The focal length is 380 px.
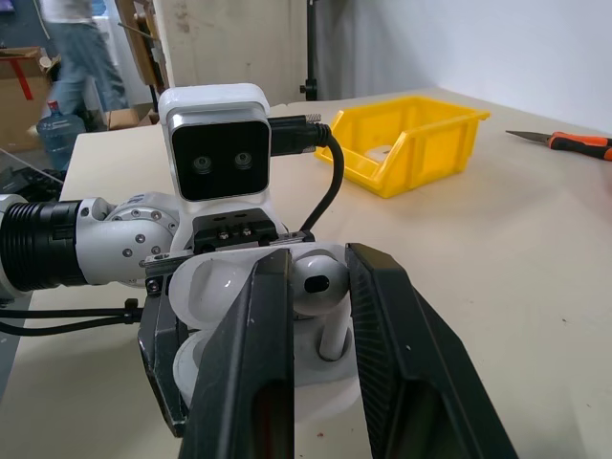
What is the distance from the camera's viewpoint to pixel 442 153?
1.483ft

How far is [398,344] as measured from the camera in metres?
0.062

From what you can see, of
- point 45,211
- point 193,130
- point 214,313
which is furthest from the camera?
point 45,211

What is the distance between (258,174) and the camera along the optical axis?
0.563 ft

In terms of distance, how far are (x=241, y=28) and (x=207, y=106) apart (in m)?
0.932

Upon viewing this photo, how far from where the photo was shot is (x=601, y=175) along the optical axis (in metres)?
0.472

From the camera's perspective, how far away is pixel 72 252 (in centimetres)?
21.8

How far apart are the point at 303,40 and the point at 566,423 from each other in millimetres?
1066

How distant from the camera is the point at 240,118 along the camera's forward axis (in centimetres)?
15.3

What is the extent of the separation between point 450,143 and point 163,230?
0.364 meters

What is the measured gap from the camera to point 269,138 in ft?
0.530

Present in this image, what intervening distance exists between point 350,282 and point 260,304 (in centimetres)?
2.9

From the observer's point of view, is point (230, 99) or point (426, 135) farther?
point (426, 135)

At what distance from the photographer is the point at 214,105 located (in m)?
0.153

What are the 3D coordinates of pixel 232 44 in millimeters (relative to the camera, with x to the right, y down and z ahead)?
(-169, -477, 961)

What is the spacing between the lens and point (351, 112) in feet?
1.584

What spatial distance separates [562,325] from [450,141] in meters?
0.257

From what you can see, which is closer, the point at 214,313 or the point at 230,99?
the point at 214,313

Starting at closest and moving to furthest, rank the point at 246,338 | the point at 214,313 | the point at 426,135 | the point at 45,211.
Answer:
1. the point at 246,338
2. the point at 214,313
3. the point at 45,211
4. the point at 426,135

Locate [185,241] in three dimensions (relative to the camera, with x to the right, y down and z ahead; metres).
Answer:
(-0.053, 0.005, 0.178)

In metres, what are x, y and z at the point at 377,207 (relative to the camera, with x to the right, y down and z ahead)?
(0.091, -0.027, 0.435)

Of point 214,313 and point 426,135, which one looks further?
point 426,135
